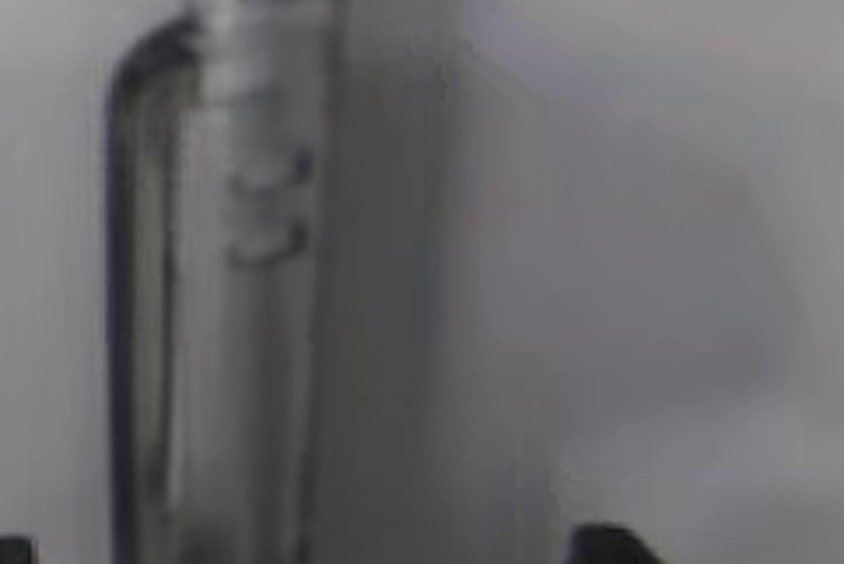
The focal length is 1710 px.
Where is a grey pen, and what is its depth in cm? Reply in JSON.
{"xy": [222, 96], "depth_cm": 11.2}
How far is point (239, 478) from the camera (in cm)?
12.2
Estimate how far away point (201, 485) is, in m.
0.122
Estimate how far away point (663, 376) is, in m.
0.126
